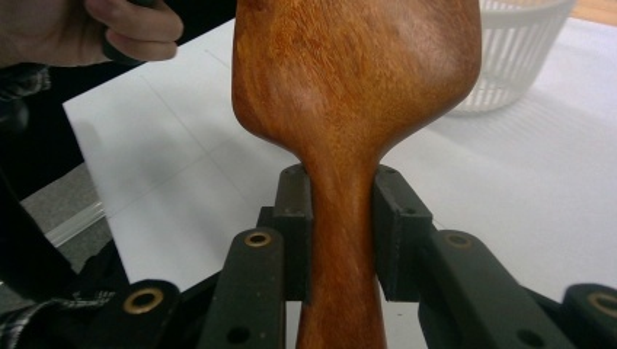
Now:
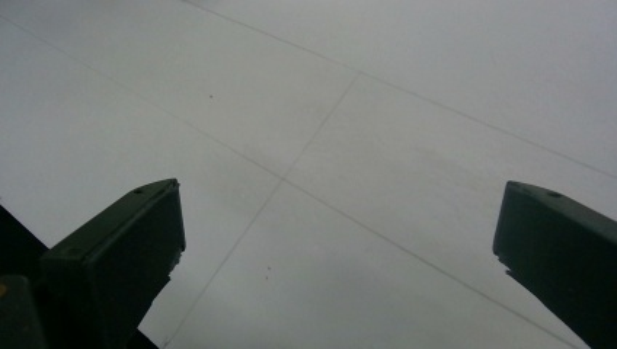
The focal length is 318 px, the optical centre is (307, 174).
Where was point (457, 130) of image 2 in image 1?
out of view
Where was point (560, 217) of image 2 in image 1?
on the gripper
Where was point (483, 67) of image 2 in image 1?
out of view
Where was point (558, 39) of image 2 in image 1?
out of view
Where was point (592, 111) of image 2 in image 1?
out of view
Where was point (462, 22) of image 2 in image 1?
out of view
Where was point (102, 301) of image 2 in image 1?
on the gripper
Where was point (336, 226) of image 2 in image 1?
out of view
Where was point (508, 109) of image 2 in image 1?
out of view
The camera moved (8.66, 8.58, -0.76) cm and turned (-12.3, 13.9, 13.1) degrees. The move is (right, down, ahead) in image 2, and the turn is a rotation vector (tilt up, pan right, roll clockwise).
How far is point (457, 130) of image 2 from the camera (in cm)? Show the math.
Match in image 1: out of view, so can't triangulate
Estimated depth ≈ 19.2 cm
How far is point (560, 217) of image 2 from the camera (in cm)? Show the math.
Match in image 1: it moves with the camera, so can't triangulate
Estimated depth ≈ 7.2 cm
